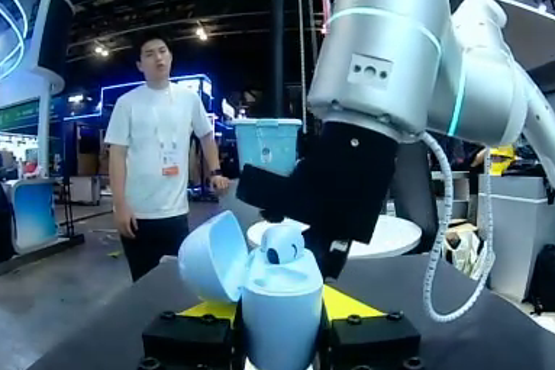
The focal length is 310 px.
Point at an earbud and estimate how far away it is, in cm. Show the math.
Location: (284, 244)
Endpoints: (261, 244), (303, 244)
Size in pixels = 303 − 261 = 42 px
Actual size ≈ 1.4 cm
Depth = focal length × actual size / size in pixels = 310 × 1.4 / 42 = 10.3 cm
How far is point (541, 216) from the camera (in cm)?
135.8
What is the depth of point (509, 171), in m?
1.644
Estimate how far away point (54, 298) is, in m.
1.578
